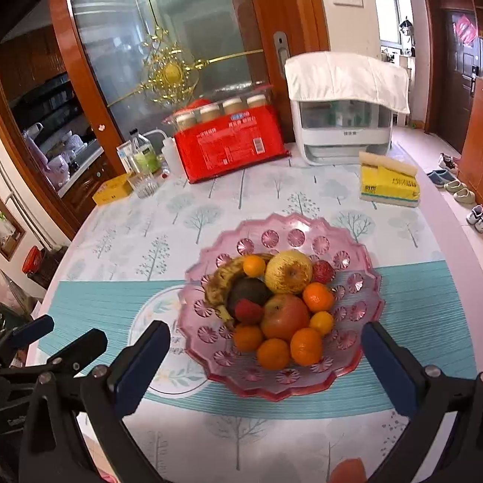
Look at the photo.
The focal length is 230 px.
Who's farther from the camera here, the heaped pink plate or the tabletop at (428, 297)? the tabletop
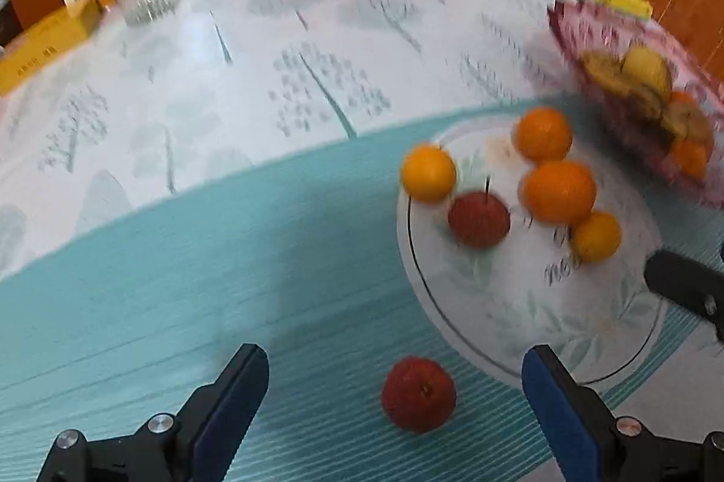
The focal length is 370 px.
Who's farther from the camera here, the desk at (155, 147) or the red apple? the desk
